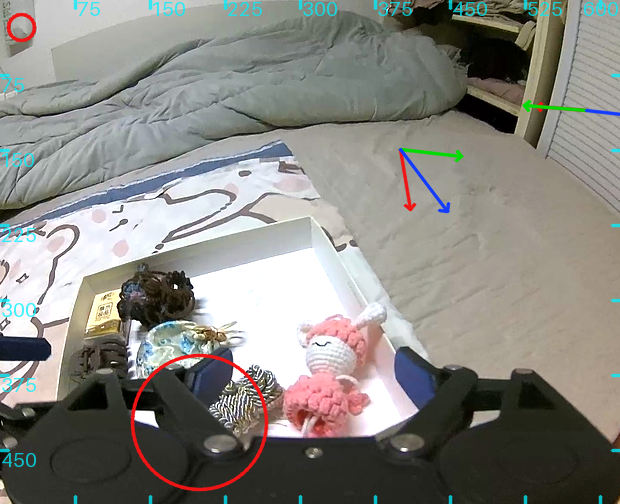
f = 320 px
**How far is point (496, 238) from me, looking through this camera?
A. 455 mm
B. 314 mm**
A

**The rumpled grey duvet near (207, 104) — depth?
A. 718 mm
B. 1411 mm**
A

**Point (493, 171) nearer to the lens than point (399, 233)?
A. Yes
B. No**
B

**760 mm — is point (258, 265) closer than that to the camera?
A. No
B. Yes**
B

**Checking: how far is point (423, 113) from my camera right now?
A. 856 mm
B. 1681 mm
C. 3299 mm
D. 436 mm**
A

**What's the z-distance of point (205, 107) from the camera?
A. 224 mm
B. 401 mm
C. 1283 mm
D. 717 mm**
D

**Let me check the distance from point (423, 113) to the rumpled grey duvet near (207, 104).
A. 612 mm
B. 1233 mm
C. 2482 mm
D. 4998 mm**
A

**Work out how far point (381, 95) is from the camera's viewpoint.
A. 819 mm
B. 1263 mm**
A

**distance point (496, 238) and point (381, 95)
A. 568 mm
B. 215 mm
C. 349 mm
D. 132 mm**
A

